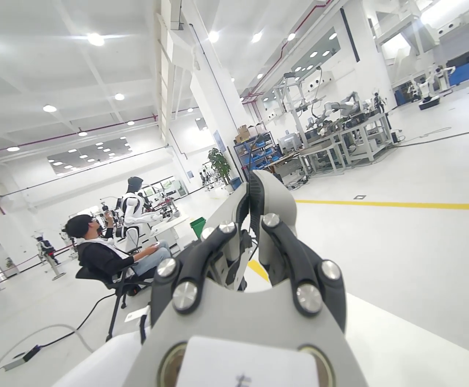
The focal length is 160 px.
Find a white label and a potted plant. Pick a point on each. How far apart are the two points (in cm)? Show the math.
White label: at (212, 362), depth ≈ 4.4 cm
Potted plant: at (217, 159), depth ≈ 514.6 cm
Offset in the image plane ≈ 121.2 cm
Depth offset = 514.6 - 4.4 = 510.2 cm
Straight-line distance = sqrt(offset in the image plane^2 + depth offset^2) = sqrt(121.2^2 + 510.2^2) = 524.4 cm
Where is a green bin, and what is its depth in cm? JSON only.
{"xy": [198, 225], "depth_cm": 249.5}
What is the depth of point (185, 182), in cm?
647.7
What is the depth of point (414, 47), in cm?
473.1
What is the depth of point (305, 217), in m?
2.384
